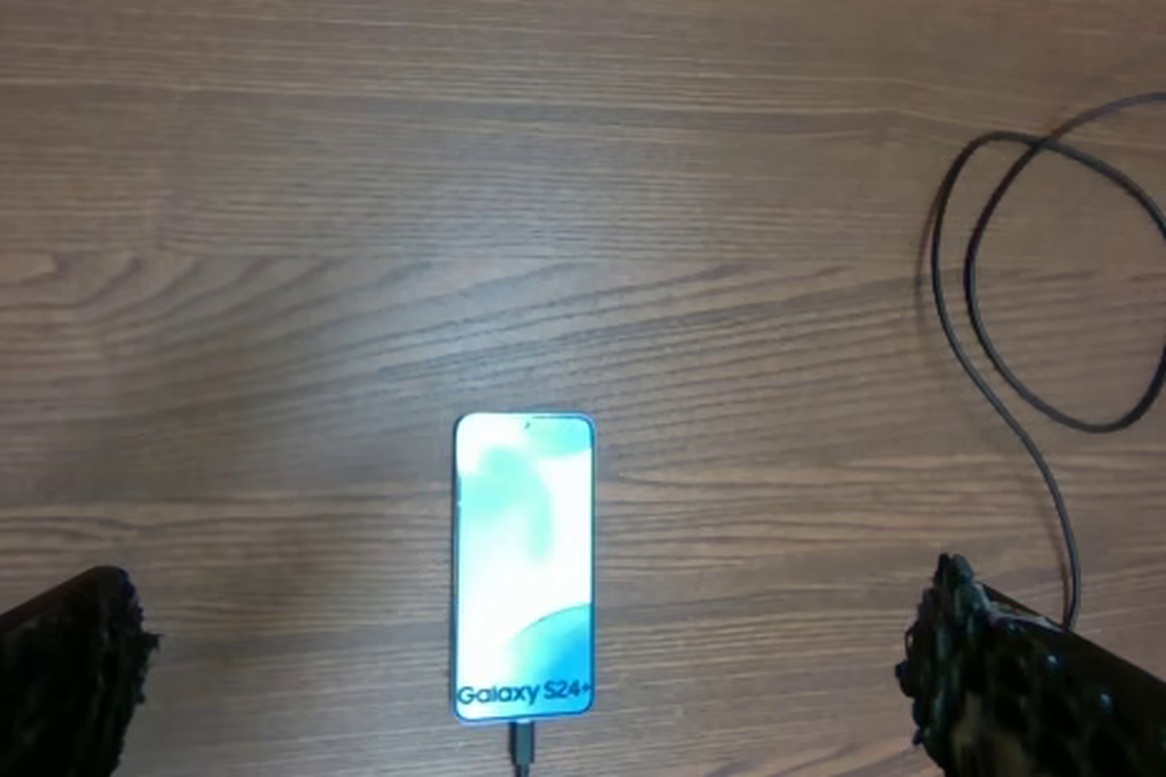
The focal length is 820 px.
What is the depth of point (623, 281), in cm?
47.1
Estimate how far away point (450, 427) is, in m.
0.44
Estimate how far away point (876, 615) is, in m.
0.49
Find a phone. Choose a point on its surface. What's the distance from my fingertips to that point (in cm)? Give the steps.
Where the fingertips would meet: at (533, 616), depth: about 9.5 cm
Phone: at (525, 452), depth: about 43.9 cm
Ahead = object depth - fingertip depth = 43.9 - 9.5 = 34.4 cm
Right of the fingertips: about -0.8 cm
Down from the fingertips: about 3.3 cm
Distance = sqrt(ahead^2 + right^2 + down^2) = sqrt(34.4^2 + (-0.8)^2 + 3.3^2) = 34.6 cm
